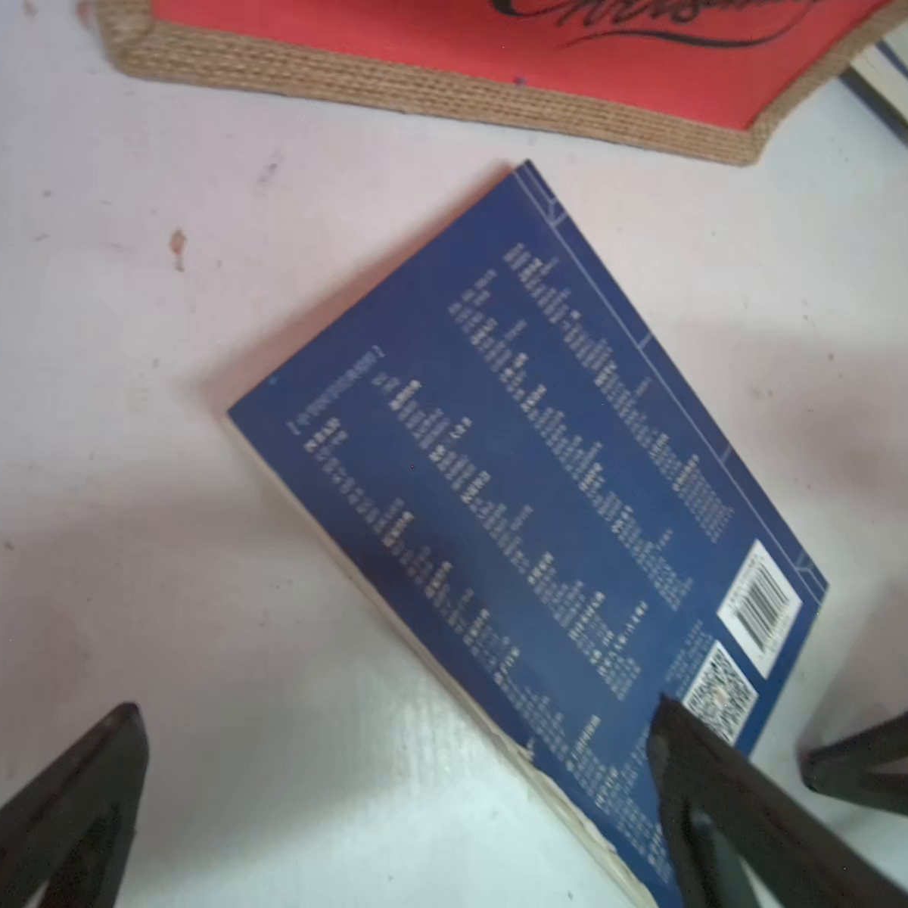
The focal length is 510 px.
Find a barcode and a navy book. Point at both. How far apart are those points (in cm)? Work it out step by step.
Barcode: pixel (760, 607), depth: about 18.2 cm
Navy book: pixel (523, 483), depth: about 15.4 cm
Offset in the image plane: about 10.2 cm
Depth offset = 18.2 - 15.4 = 2.8 cm
Straight-line distance = sqrt(offset in the image plane^2 + depth offset^2) = sqrt(10.2^2 + 2.8^2) = 10.6 cm
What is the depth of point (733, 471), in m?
0.187
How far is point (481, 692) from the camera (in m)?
0.137
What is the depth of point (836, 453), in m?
0.213
